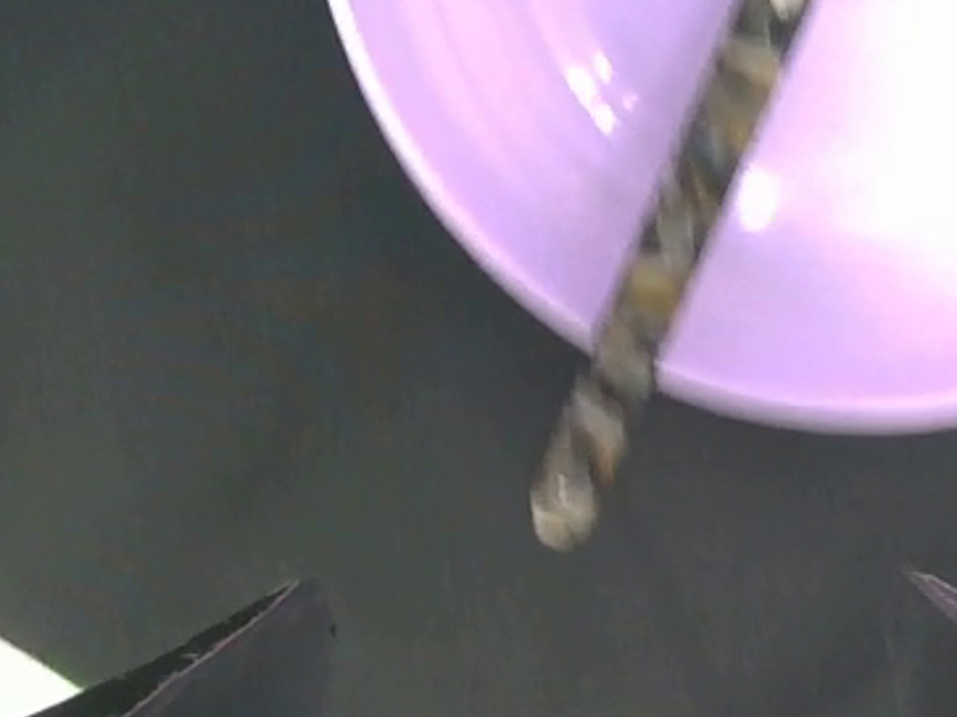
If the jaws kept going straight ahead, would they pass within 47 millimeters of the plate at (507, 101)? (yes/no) Yes.
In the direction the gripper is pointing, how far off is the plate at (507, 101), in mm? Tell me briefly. Around 95 millimeters to go.
